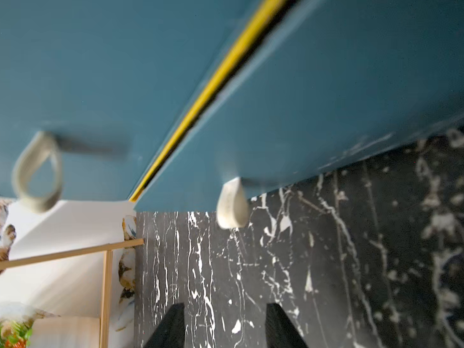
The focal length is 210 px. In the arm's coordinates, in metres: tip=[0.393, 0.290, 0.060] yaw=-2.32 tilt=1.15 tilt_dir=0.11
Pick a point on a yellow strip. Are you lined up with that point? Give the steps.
Yellow strip: pixel (258, 21)
Going straight down, the gripper lands at: (299, 299)
Offset right in the image ≈ 0.063 m (as if seen from straight overhead; perspective puts the point's pixel left of the landing spot)
Offset up in the image ≈ 0.068 m
Image right, in the arm's axes = (cos(yaw), sin(yaw)) = (cos(-2.32), sin(-2.32)) = (-0.681, -0.732)
Image up, in the arm's axes = (-sin(yaw), cos(yaw)) = (0.732, -0.681)
Move = offset right × image right + offset up × image up = 0.063 × (-0.681, -0.732) + 0.068 × (0.732, -0.681) = (0.007, -0.092) m
Target = tip + move = (0.393, 0.290) + (0.007, -0.092) = (0.400, 0.198) m
Distance to move = √(0.007² + (-0.092)²) = 0.092 m
Lined up (within 0.02 m)? 0.092 ≥ 0.02, so no
